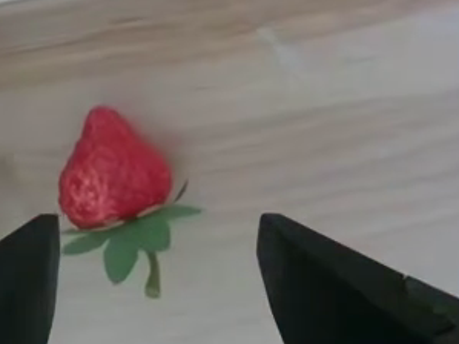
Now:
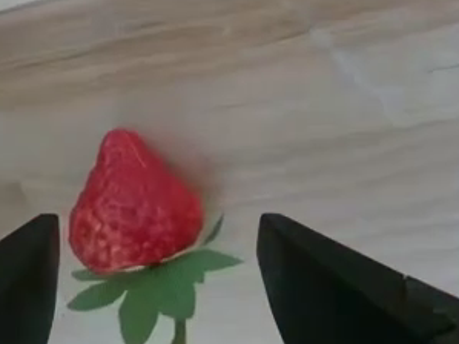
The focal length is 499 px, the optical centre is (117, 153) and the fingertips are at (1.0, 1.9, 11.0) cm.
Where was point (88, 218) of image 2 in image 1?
[78, 175]
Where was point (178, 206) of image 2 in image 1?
[153, 168]
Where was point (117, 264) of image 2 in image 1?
[103, 213]
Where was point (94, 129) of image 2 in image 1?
[78, 106]
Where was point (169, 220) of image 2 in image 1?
[146, 178]
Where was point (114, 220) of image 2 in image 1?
[101, 175]
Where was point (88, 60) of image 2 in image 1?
[73, 48]
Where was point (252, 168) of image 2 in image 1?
[212, 140]
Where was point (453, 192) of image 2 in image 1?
[365, 161]
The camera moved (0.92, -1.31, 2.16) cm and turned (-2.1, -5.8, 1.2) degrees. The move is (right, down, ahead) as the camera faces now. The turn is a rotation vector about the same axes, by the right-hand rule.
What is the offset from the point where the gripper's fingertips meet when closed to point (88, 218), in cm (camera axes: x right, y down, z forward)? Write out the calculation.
Same point in image 1: (78, 175)
Lens distortion: small
Without the rotation = (78, 175) rotated by (2.1, 5.8, -1.2) degrees = (129, 157)
Shift in y = 157 − 218 = -61 px
Pixels from centre = 157 − 153 = 4 px
Depth = (focal length × move down − pixels from centre × move ahead) ÷ shift = (499 × (-1.31) − 4 × 2.16) ÷ (-61) = (-653.69 − 8.64) ÷ (-61) = -662.33 ÷ (-61) = 10.9 cm
Right of the camera = (x − centre x) × depth ÷ focal length = (88 − 117) × 10.9 ÷ 499 = -0.6 cm
Down from the camera = (y − centre y) × depth ÷ focal length = (218 − 153) × 10.9 ÷ 499 = 1.4 cm
From the fingertips = (right, down, depth) − fingertips = (-0.6, 1.4, 10.9) − (1.0, 1.9, 11.0) = (-1.6, -0.5, -0.1) cm
Between the fingers? yes
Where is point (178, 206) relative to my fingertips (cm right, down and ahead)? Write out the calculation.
Same point in image 1: (153, 168)
Lens distortion: small
Without the rotation = (153, 168) rotated by (2.1, 5.8, -1.2) degrees = (204, 148)
Shift in y = 148 − 206 = -58 px
Pixels from centre = 148 − 153 = -5 px
Depth = (focal length × move down − pixels from centre × move ahead) ÷ shift = (499 × (-1.31) − (-5) × 2.16) ÷ (-58) = (-653.69 − (-10.8)) ÷ (-58) = -642.89 ÷ (-58) = 11.1 cm
Right of the camera = (x − centre x) × depth ÷ focal length = (178 − 117) × 11.1 ÷ 499 = 1.4 cm
Down from the camera = (y − centre y) × depth ÷ focal length = (206 − 153) × 11.1 ÷ 499 = 1.2 cm
From the fingertips = (right, down, depth) − fingertips = (1.4, 1.2, 11.1) − (1.0, 1.9, 11.0) = (0.4, -0.7, 0.1) cm
Between the fingers? yes
